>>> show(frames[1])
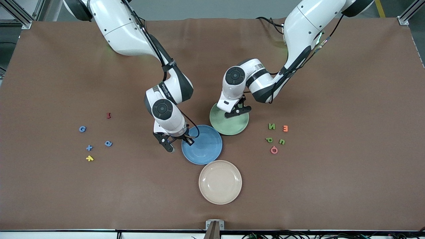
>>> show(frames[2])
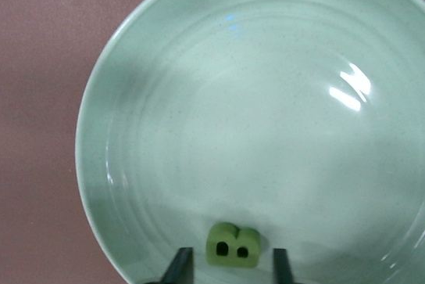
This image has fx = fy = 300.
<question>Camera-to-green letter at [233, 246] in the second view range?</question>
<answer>17 cm</answer>
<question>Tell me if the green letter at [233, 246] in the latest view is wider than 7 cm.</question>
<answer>no</answer>
